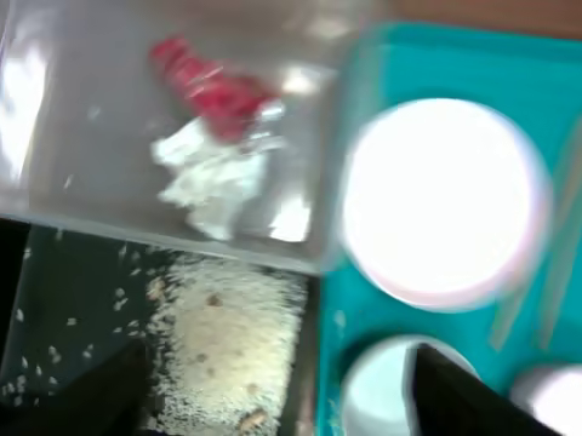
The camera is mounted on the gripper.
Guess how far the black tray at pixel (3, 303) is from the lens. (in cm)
Approximately 31.9 cm
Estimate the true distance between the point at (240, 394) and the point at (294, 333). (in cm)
Approximately 7.1 cm
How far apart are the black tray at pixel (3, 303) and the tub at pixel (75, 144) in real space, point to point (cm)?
Approximately 14.5 cm
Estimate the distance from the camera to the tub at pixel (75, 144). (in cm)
Approximately 32.9 cm
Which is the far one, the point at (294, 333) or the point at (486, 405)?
The point at (294, 333)
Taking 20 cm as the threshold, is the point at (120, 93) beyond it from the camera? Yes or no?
Yes
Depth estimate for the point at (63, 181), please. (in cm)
Approximately 32.8 cm
